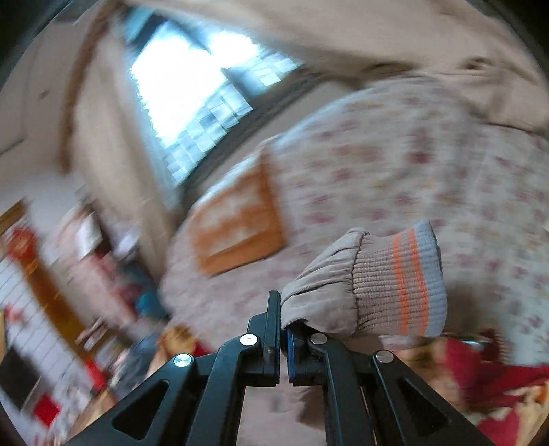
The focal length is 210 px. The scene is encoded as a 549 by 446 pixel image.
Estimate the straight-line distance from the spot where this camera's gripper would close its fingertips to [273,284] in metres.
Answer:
0.449

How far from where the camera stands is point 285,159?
1.545 feet

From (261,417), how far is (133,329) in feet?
5.233

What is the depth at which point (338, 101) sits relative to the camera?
39.5 centimetres

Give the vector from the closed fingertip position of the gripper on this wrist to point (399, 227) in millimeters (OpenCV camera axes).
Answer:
(247, -67, 247)

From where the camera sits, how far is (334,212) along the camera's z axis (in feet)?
1.438

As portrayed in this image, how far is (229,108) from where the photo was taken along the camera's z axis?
84.3cm

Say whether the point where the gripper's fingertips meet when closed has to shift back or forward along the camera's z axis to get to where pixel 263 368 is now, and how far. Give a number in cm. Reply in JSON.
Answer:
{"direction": "back", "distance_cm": 5.9}

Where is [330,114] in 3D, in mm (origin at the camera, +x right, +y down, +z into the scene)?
(118, -277, 386)

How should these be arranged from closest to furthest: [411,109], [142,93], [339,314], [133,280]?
[339,314], [411,109], [142,93], [133,280]

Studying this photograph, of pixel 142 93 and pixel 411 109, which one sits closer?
pixel 411 109

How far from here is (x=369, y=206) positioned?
395mm

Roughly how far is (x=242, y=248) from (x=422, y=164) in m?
0.492

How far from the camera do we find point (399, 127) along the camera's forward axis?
307 millimetres

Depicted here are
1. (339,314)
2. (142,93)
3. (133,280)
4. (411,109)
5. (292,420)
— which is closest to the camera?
(339,314)

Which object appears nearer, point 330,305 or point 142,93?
point 330,305

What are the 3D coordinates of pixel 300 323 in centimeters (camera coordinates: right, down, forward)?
(1.1, 3.7, 9.2)

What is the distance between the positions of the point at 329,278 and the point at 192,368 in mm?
74

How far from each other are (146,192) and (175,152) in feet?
0.935

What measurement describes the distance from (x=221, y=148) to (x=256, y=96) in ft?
0.973

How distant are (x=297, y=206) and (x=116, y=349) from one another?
5.971 ft

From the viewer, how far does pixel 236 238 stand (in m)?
0.592

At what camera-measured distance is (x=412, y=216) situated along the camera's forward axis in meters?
0.352

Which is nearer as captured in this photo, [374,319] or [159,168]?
[374,319]

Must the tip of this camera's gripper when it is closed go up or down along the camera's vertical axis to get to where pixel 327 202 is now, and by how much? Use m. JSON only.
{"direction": "up", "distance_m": 0.122}

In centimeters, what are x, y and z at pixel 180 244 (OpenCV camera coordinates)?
(-40.2, 0.6, 82.7)

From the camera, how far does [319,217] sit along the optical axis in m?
0.457
